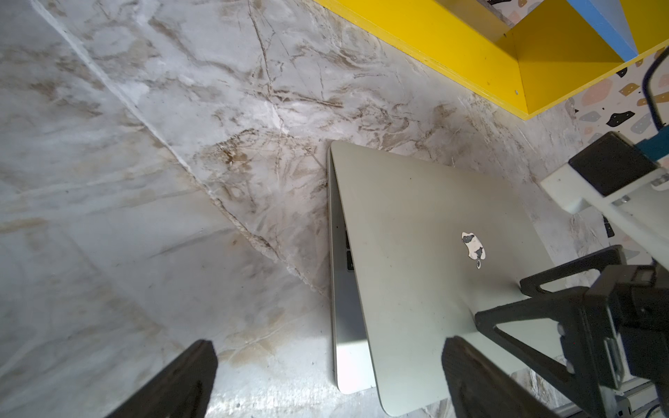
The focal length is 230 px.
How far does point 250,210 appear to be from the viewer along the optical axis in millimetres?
192

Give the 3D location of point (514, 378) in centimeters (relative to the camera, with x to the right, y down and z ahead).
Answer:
(22.7, 18.5, 28.8)

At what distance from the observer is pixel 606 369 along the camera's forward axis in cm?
12.5

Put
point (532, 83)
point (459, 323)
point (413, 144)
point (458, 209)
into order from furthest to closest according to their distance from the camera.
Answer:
point (532, 83) → point (413, 144) → point (458, 209) → point (459, 323)

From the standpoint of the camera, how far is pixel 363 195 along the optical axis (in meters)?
0.21

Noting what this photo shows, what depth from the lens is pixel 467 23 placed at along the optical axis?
40.1 cm

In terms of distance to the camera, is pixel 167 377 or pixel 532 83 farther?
pixel 532 83

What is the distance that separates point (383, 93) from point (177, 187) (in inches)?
9.71

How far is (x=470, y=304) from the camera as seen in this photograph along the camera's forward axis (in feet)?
0.69

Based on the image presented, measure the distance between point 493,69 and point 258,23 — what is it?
1.321 ft

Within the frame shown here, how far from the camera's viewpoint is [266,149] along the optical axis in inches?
8.21

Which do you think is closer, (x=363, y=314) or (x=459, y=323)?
(x=363, y=314)

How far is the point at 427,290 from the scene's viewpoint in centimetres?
19.3

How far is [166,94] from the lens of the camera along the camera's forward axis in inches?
7.18

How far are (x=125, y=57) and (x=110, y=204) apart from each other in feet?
0.35

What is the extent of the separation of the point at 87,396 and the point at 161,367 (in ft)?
0.11

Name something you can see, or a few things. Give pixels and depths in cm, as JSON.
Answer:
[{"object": "laptop lid", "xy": [416, 253], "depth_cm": 20.6}]

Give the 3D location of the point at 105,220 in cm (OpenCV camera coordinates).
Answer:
(-14.5, 0.2, 15.1)
